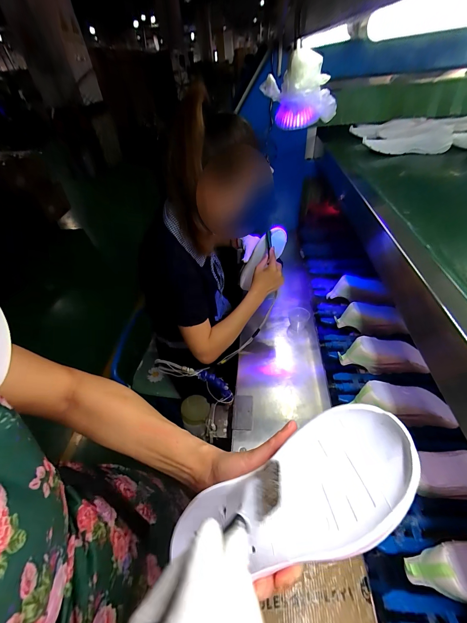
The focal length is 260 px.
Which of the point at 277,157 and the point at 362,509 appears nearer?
the point at 362,509

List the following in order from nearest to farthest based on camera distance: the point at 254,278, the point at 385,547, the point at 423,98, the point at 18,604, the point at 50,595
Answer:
1. the point at 18,604
2. the point at 50,595
3. the point at 385,547
4. the point at 254,278
5. the point at 423,98

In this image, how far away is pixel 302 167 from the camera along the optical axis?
108.3 centimetres

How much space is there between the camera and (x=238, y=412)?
2.019 ft

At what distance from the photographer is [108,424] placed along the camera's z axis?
1.066ft

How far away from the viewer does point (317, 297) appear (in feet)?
3.168

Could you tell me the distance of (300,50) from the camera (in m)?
0.481

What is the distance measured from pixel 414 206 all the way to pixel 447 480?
3.221 ft

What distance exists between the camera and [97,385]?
0.343 m

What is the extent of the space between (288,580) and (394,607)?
1.334 ft

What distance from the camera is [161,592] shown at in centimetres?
17.5

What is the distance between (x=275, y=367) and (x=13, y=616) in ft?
2.075

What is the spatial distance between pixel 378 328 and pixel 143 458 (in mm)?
712

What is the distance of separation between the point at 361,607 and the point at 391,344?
1.707 feet

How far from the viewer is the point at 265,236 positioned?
77.6 cm

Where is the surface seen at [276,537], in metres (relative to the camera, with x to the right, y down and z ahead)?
(0.037, 0.191, 0.223)

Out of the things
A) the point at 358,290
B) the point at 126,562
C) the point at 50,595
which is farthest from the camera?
the point at 358,290

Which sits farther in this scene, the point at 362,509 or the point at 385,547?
the point at 385,547

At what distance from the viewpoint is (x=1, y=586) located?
0.153 meters

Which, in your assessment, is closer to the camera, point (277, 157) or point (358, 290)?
point (358, 290)

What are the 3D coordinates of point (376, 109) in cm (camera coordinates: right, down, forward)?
(52.4, -73.7, 96.3)

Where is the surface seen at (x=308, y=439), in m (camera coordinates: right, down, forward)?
(0.069, 0.117, 0.242)

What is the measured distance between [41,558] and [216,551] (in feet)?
0.403
